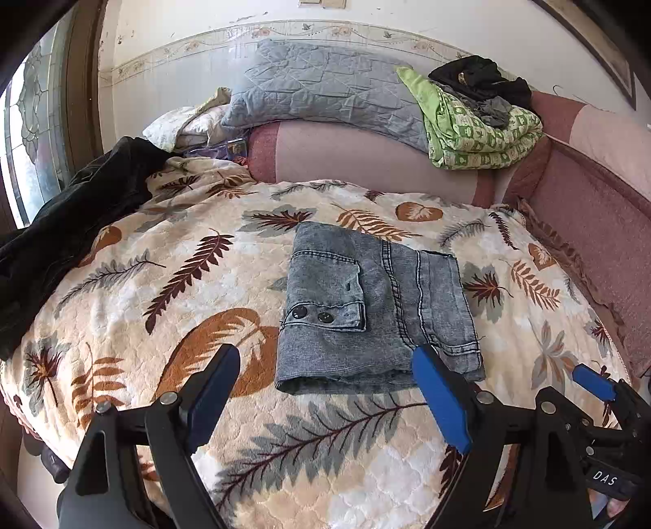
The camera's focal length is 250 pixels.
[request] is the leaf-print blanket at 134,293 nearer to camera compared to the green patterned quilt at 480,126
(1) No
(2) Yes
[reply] (2) Yes
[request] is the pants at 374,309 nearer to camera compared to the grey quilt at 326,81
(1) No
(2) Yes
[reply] (2) Yes
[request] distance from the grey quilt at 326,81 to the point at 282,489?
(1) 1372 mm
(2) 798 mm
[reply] (2) 798 mm
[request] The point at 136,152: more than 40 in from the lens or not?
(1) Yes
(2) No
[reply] (2) No
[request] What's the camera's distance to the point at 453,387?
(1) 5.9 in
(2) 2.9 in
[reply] (2) 2.9 in
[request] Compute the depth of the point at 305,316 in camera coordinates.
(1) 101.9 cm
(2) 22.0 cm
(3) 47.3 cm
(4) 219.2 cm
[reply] (2) 22.0 cm
